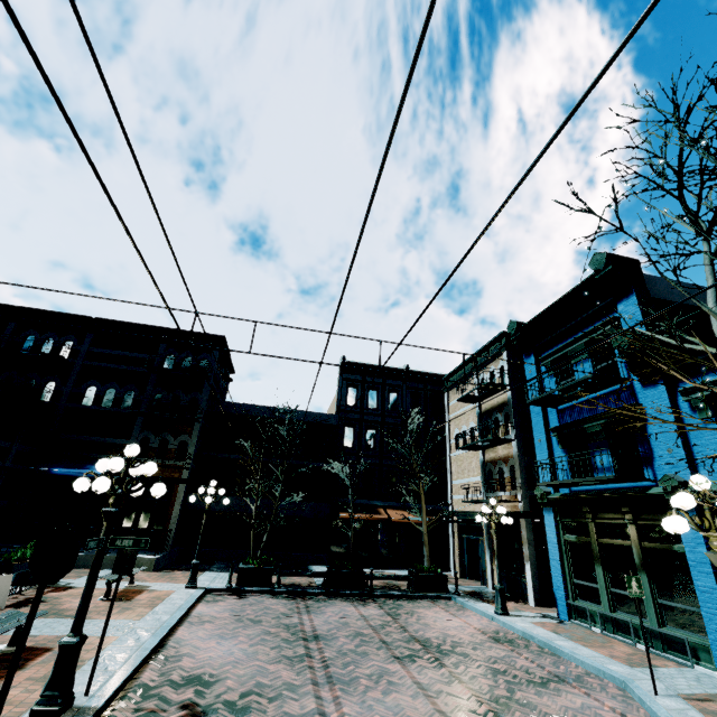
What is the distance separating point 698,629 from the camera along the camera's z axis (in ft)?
28.3

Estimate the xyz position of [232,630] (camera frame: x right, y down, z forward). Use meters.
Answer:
(-3.27, 7.05, 9.30)

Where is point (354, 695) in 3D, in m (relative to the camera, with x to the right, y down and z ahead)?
(-0.07, 5.99, 6.38)

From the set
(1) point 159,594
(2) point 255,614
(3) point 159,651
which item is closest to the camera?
(3) point 159,651

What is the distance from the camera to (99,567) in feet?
18.7

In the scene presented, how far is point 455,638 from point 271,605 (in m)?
5.95

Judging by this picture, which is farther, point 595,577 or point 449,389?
point 449,389

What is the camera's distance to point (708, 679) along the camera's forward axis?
25.6 feet

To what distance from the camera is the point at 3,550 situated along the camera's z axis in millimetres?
14875

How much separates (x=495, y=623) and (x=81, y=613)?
11.7 m

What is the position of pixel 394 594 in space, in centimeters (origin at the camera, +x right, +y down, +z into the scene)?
(146, 945, 1436)

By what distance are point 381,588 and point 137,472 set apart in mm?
12778

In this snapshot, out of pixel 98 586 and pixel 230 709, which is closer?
pixel 230 709

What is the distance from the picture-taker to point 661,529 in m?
9.71

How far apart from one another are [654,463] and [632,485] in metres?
1.02

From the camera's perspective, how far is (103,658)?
6.80 metres

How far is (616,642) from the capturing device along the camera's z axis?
10.1m

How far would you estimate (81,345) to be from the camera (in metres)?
20.7

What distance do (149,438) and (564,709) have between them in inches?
801

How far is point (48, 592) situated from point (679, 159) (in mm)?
19556

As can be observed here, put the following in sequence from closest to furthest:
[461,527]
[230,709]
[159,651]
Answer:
[230,709] < [159,651] < [461,527]

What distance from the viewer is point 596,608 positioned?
36.7 ft

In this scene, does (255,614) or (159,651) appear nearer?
(159,651)
